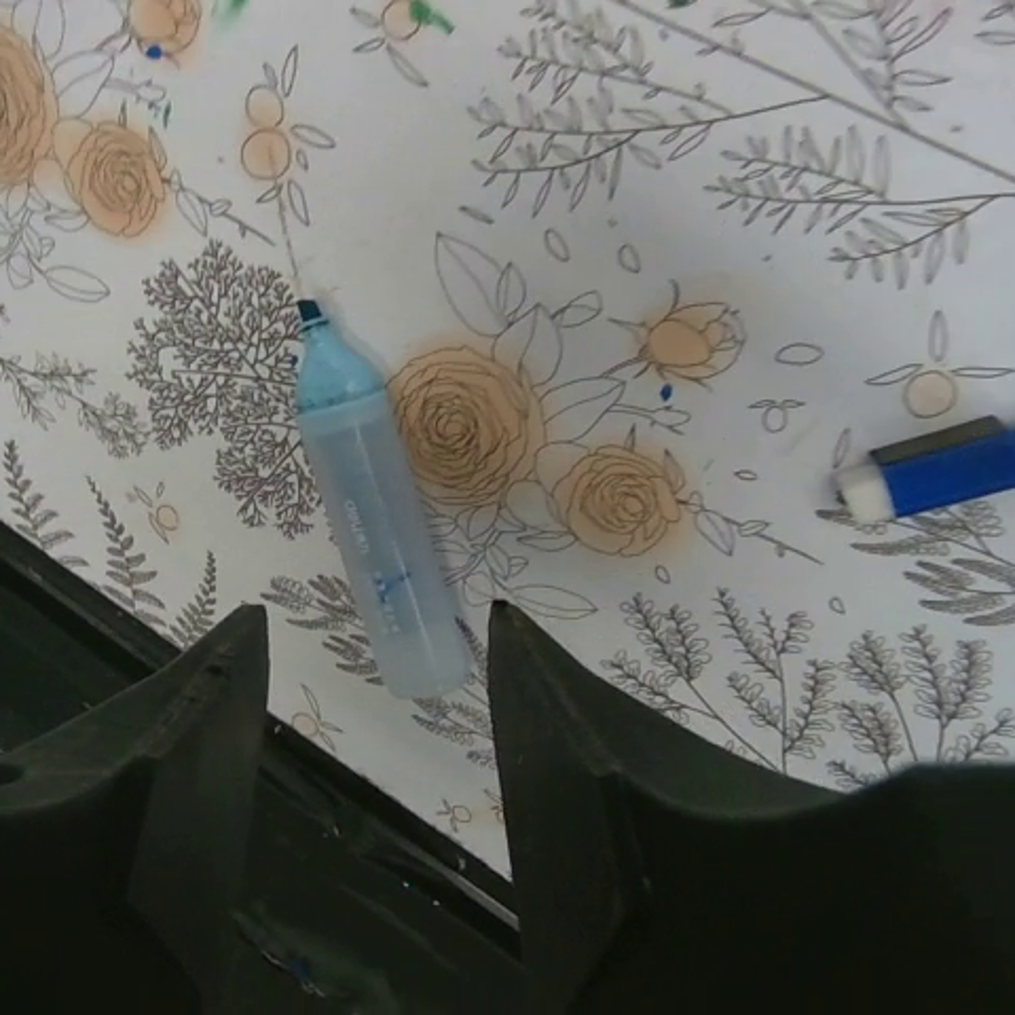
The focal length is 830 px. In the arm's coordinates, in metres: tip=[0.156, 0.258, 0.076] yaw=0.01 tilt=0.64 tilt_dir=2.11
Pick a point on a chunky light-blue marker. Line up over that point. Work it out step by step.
Chunky light-blue marker: at (349, 434)
Spot straight below the gripper: (470, 516)
Offset right in the picture ≈ -0.026 m
Offset up in the picture ≈ 0.022 m
Picture right, in the arm's axes = (cos(yaw), sin(yaw)) = (cos(0.01), sin(0.01)) = (1.000, 0.010)
Picture up, in the arm's axes = (-sin(yaw), cos(yaw)) = (-0.010, 1.000)
Move = offset right × picture right + offset up × picture up = -0.026 × (1.000, 0.010) + 0.022 × (-0.010, 1.000) = (-0.026, 0.022) m
Goal = tip + move = (0.156, 0.258) + (-0.026, 0.022) = (0.130, 0.280) m
Length of the move = √((-0.026)² + 0.022²) = 0.034 m
Lined up before the move (within 0.02 m)? 0.034 ≥ 0.02, so no
